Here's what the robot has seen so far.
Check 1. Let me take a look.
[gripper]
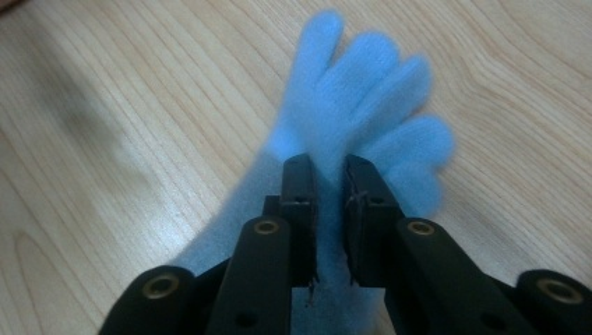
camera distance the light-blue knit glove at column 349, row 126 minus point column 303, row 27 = -1.7 inches.
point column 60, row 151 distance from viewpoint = 4.9 inches.
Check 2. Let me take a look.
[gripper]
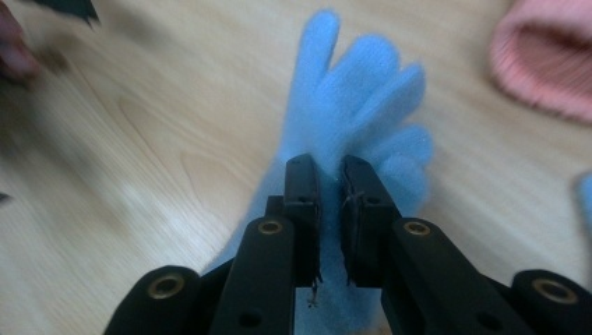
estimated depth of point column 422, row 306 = 2.0 inches.
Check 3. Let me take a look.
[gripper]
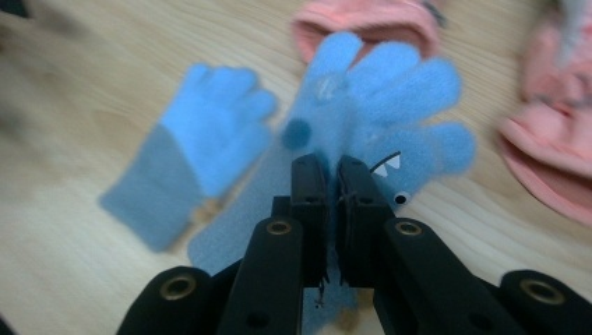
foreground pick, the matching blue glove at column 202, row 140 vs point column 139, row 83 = The matching blue glove at column 202, row 140.
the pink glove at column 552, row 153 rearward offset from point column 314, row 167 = 2.7 inches.
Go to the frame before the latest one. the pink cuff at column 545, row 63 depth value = 5.0 inches.
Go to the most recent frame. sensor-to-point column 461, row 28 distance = 9.4 inches.
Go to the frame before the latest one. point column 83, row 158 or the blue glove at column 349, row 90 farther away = Point column 83, row 158.
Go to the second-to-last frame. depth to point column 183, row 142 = 6.6 inches.
